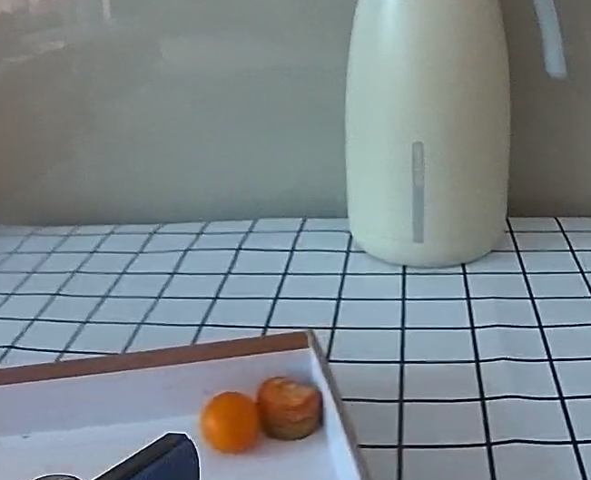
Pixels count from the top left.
Q: The surface at (493,140) — depth? A rough figure will do.
A: 500 mm
Q: Check which of the surface at (435,128) and the box seen at (344,450) is farther from the camera.
A: the surface at (435,128)
Q: camera to the surface at (379,455) distance pls
A rough figure will do.
A: 341 mm
Q: How do the surface at (152,132) and the surface at (201,357) compare, which is closer to the camera?
A: the surface at (201,357)
Q: Is the surface at (515,118) less than 1200 mm away from where the picture was taken? Yes or no?
A: yes
Q: does the surface at (67,274) exceed 300 mm in distance from the camera
Yes or no?
A: yes
Q: Give the 3D distance separating the box seen at (344,450) and the surface at (67,274). A rough figure will do.
A: 360 mm
